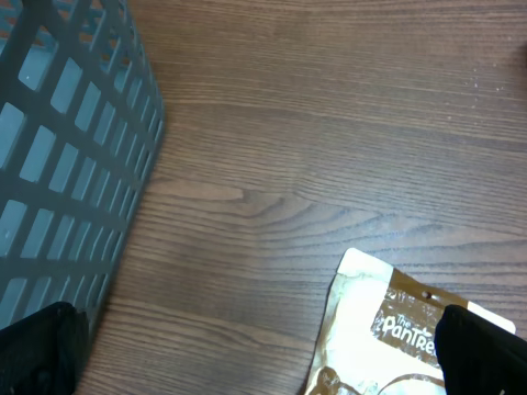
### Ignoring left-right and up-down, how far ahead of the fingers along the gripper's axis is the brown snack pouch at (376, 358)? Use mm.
Still 143 mm.

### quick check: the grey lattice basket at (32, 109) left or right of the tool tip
Looks like left.

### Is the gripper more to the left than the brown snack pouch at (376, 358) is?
yes

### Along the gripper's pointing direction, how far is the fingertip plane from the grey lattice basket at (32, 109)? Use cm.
Close to 9.4 cm.

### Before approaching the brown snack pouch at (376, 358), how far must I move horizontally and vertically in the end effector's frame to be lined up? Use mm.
Shift 108 mm to the right and 185 mm down.

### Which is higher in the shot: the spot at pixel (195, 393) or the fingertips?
The fingertips are higher in the shot.

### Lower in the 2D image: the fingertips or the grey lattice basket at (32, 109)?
The fingertips are lower in the 2D image.

